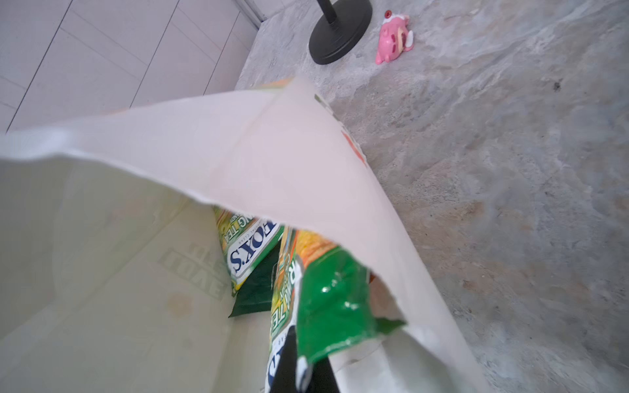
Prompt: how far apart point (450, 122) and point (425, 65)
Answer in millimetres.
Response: 87 mm

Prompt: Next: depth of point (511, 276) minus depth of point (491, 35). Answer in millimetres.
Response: -59 mm

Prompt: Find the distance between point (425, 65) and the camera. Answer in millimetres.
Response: 266 mm

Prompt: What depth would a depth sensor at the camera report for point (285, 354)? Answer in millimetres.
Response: 71 mm

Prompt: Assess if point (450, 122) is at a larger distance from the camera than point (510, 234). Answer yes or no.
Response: yes

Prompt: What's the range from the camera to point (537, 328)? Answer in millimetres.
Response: 155 mm

